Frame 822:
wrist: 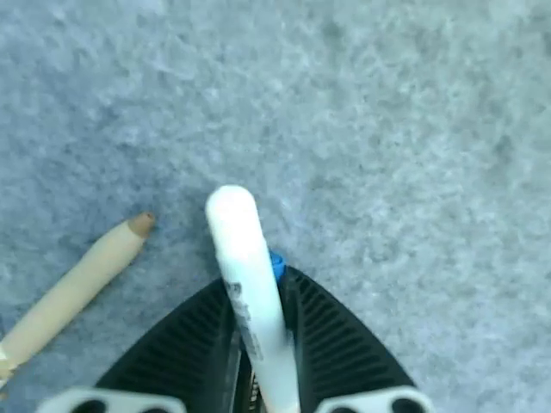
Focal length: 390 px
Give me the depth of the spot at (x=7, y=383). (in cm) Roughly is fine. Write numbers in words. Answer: Fourteen centimetres
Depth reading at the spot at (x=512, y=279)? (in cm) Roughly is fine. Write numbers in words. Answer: Twelve centimetres
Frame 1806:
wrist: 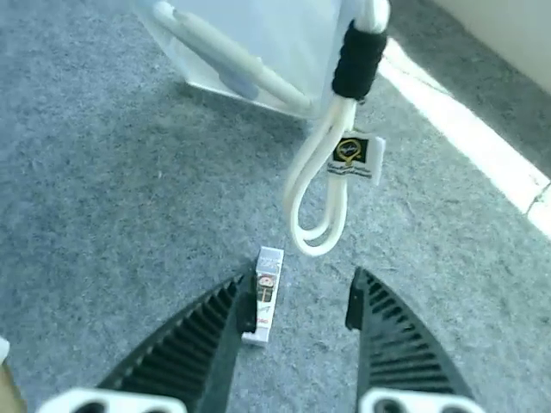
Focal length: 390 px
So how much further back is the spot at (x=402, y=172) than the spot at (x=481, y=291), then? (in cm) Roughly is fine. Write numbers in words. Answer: Five centimetres
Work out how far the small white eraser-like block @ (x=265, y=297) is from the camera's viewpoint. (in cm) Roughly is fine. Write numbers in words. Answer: Twenty-four centimetres
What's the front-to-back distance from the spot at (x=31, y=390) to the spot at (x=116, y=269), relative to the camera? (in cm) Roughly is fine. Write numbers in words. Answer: Four centimetres
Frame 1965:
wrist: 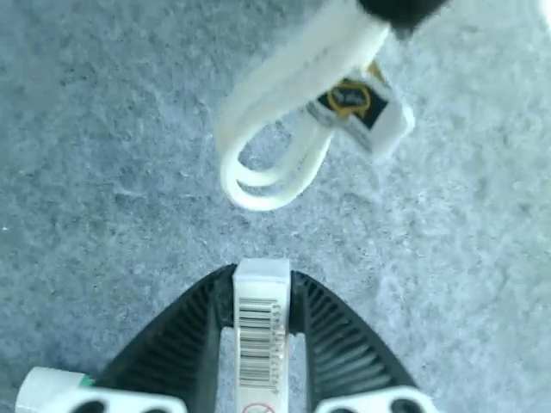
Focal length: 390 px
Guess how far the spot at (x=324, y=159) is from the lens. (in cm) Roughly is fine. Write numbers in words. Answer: Twenty centimetres
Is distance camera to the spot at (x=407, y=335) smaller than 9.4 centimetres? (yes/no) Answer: No
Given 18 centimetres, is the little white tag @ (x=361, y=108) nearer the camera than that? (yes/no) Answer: Yes
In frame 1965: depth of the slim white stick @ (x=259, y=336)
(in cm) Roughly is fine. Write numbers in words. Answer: Twelve centimetres
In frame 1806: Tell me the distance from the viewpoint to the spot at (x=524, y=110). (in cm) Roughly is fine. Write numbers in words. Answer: Thirty-eight centimetres
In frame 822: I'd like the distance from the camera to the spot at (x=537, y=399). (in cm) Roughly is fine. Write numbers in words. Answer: Fourteen centimetres
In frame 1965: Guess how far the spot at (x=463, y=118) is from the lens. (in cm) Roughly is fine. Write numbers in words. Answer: Twenty-one centimetres
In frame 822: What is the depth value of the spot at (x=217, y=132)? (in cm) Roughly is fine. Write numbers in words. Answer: Eleven centimetres
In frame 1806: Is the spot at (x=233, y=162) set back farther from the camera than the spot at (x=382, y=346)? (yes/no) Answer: Yes
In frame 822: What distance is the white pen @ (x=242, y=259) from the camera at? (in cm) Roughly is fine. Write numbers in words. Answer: Ten centimetres
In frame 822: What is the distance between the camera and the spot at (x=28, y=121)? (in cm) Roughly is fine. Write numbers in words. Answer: Ten centimetres
